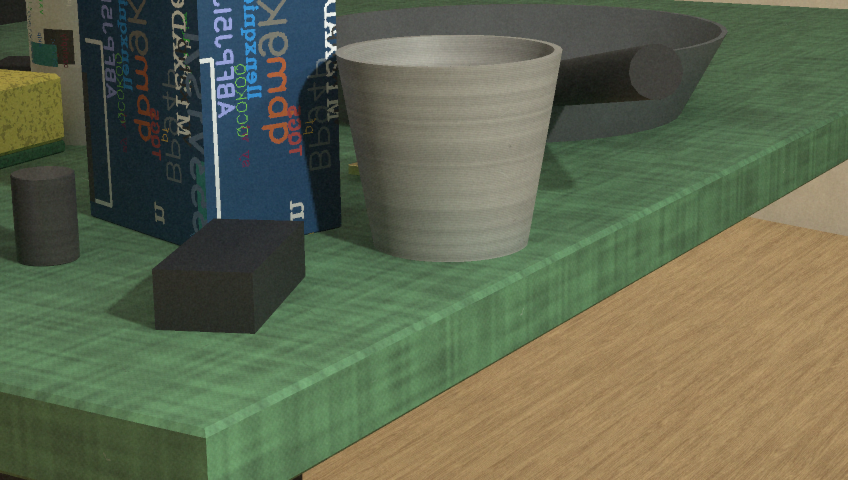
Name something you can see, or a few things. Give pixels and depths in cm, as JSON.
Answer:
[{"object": "block", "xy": [229, 276], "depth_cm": 55.5}]

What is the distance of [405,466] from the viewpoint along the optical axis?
290.3 cm

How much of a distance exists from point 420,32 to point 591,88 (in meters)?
0.329

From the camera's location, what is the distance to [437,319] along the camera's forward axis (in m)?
0.577

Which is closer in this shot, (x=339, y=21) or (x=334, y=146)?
(x=334, y=146)

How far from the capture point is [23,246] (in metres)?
0.644

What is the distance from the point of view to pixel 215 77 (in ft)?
2.104

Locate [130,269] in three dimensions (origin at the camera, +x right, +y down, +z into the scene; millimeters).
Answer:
(-110, 11, 638)

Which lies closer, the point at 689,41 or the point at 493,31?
the point at 689,41

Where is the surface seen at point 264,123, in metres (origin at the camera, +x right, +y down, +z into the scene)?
(-0.062, -0.045, 0.660)

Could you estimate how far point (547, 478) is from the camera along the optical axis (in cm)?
284.3

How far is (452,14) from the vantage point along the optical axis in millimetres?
1049

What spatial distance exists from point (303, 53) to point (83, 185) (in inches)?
6.46

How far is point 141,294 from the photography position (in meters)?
0.605

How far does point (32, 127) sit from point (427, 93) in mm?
289

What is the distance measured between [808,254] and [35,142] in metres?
3.552

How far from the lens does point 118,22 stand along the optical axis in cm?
67.5

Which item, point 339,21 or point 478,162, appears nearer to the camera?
point 478,162
